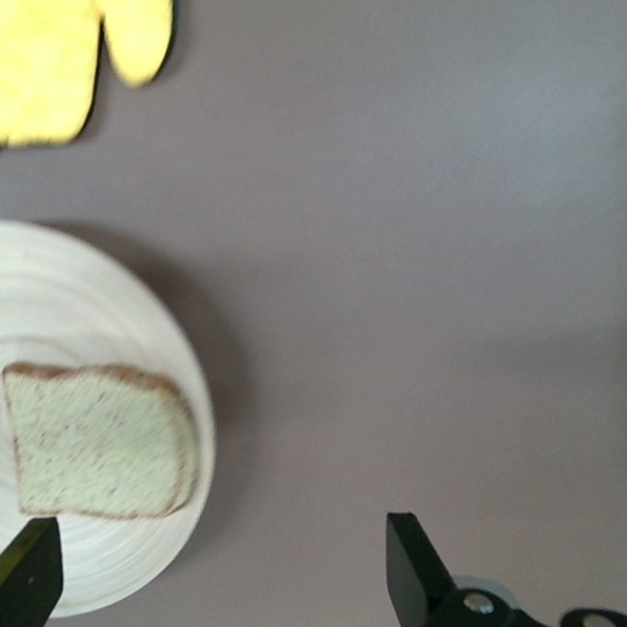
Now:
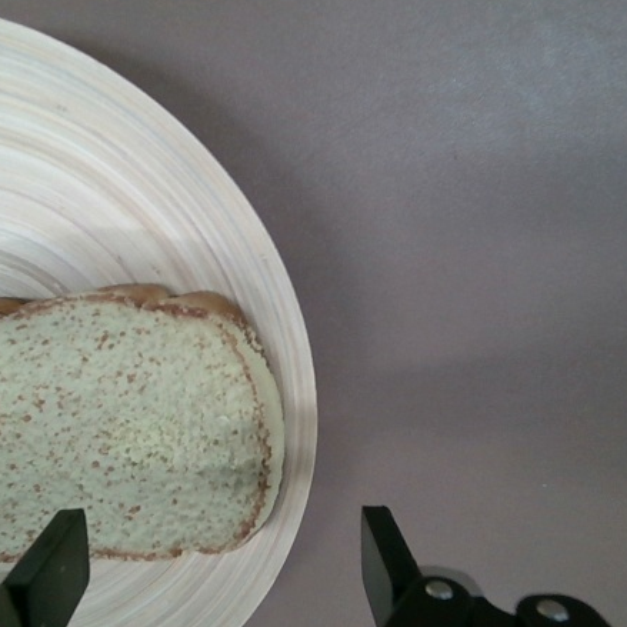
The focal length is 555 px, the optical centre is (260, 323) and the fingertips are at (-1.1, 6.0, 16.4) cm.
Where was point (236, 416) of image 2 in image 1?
[167, 443]
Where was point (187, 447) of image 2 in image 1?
[142, 457]
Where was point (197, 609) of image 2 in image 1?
[146, 552]
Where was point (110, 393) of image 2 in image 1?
[104, 424]
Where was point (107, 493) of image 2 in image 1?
[99, 479]
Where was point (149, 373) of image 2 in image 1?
[124, 416]
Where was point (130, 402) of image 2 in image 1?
[114, 430]
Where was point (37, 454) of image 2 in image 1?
[63, 455]
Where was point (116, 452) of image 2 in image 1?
[105, 457]
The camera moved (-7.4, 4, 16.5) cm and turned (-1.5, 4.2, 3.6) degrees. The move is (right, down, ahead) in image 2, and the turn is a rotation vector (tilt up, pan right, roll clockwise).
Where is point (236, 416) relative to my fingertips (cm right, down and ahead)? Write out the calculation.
In image 1: (167, 443)
Lens distortion: small
Without the rotation = (167, 443) rotated by (1.5, -4.2, -3.6) degrees = (133, 436)
Shift in x = 133 - 236 = -103 px
Pixels from centre = 133 - 260 = -127 px
Depth = (focal length * move right - pixels from centre * move ahead) / shift = (555 * (-7.4) - (-127) * 16.5) / (-103) = (-4107 - (-2095.5)) / (-103) = -2011.5 / (-103) = 19.5 cm
Right of the camera = (x - centre x) * depth / focal length = (236 - 260) * 19.5 / 555 = -0.8 cm
Down from the camera = (y - centre y) * depth / focal length = (416 - 323) * 19.5 / 555 = 3.3 cm
Offset = (right, down, depth) - fingertips = (-0.8, 3.3, 19.5) - (-1.1, 6.0, 16.4) = (0.3, -2.7, 3.1) cm
If I closed now, would that point be between the fingertips? no
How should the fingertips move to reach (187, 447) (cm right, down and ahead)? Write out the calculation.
In image 1: (142, 457)
Lens distortion: small
Without the rotation = (142, 457) rotated by (1.5, -4.2, -3.6) degrees = (108, 452)
Shift in x = 108 - 187 = -79 px
Pixels from centre = 108 - 260 = -152 px
Depth = (focal length * move right - pixels from centre * move ahead) / shift = (555 * (-7.4) - (-152) * 16.5) / (-79) = (-4107 - (-2508)) / (-79) = -1599 / (-79) = 20.2 cm
Right of the camera = (x - centre x) * depth / focal length = (187 - 260) * 20.2 / 555 = -2.7 cm
Down from the camera = (y - centre y) * depth / focal length = (447 - 323) * 20.2 / 555 = 4.5 cm
Offset = (right, down, depth) - fingertips = (-2.7, 4.5, 20.2) - (-1.1, 6.0, 16.4) = (-1.6, -1.5, 3.8) cm
If I closed now, would that point be between the fingertips? no
